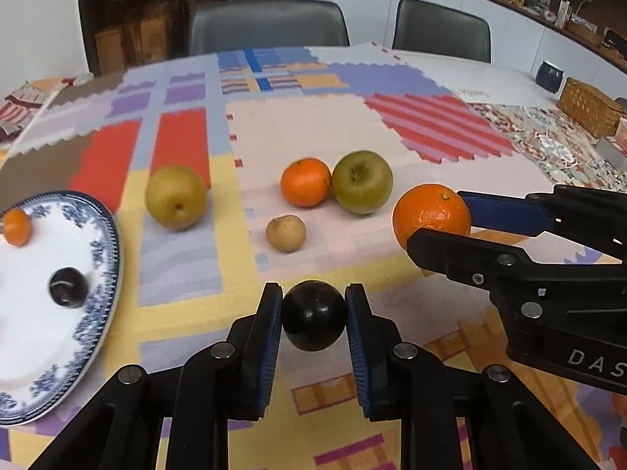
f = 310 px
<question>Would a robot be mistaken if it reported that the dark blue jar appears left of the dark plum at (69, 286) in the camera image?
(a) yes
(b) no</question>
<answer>a</answer>
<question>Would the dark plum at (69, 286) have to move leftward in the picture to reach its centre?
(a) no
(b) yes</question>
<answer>a</answer>
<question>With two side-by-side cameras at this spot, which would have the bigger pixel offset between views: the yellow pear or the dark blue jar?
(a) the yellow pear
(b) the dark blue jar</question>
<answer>a</answer>
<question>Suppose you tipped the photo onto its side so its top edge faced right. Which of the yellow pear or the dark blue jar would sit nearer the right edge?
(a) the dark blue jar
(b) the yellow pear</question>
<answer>a</answer>
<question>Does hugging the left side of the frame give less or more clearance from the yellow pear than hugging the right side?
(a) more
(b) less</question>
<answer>b</answer>
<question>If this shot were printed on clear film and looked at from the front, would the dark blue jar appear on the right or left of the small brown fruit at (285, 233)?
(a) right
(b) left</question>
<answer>a</answer>
